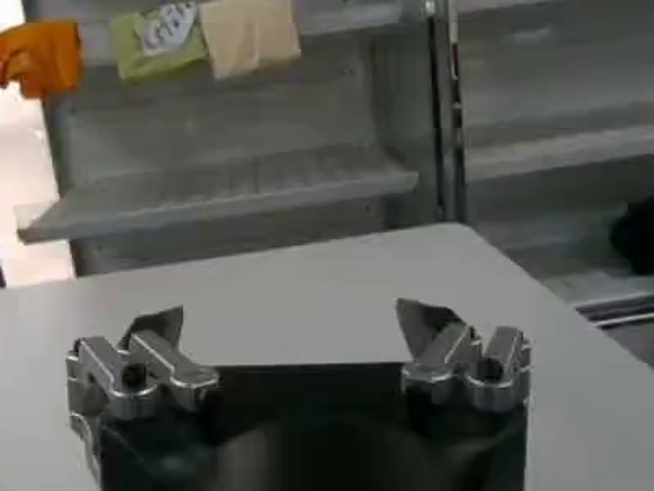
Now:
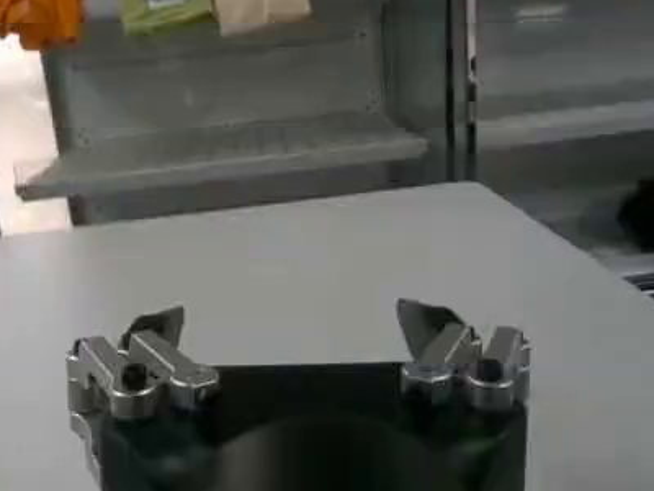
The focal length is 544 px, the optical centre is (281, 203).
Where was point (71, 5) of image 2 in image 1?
[69, 56]
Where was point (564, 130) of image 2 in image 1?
[552, 159]
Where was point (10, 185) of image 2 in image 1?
[11, 228]
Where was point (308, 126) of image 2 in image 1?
[302, 162]
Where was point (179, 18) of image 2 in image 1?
[173, 64]
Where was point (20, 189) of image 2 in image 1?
[21, 232]
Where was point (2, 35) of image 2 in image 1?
[3, 84]
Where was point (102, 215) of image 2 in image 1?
[103, 254]
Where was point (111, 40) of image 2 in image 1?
[109, 85]
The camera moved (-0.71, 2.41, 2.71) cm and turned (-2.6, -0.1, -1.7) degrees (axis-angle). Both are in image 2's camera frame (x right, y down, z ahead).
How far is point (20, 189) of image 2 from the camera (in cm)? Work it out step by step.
Match in image 1: (21, 232)
Lens distortion: small
Without the rotation = (21, 232) rotated by (2.6, 0.1, 1.7) degrees = (22, 200)
Parallax in y = 200 − 189 = 11 px
Pixels from centre = 200 − 203 = -3 px
Depth = (focal length × move down − pixels from centre × move ahead) / parallax = (544 × 2.41 − (-3) × 2.71) / 11 = (1311.04 − (-8.13)) / 11 = 1319.17 / 11 = 119.9 cm
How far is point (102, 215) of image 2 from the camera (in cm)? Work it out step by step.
Match in image 1: (103, 254)
Lens distortion: small
Without the rotation = (103, 254) rotated by (2.6, 0.1, 1.7) degrees = (104, 224)
Parallax in y = 224 − 215 = 9 px, too small to triangulate
Depth by eye ≈ 155.8 cm
